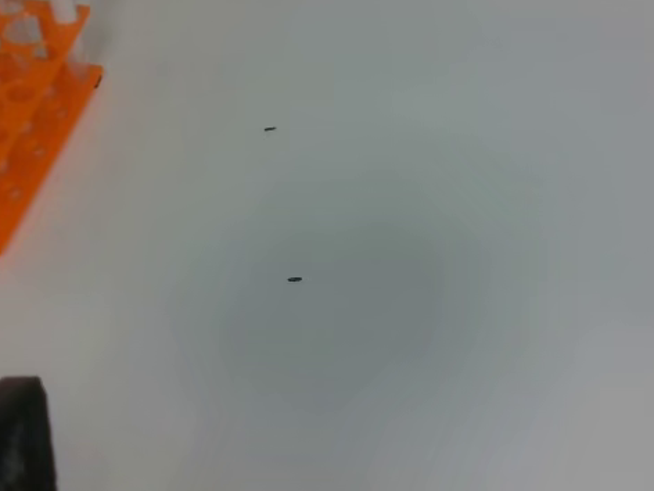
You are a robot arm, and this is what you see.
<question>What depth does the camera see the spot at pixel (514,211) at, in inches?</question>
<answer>19.7 inches</answer>
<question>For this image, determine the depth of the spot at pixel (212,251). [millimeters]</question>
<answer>476 millimeters</answer>
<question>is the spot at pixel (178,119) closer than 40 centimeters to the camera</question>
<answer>No</answer>
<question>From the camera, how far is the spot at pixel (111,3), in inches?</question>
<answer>24.1 inches</answer>
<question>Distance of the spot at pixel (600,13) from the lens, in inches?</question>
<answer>24.7 inches</answer>
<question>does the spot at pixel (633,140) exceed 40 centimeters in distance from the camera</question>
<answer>Yes</answer>
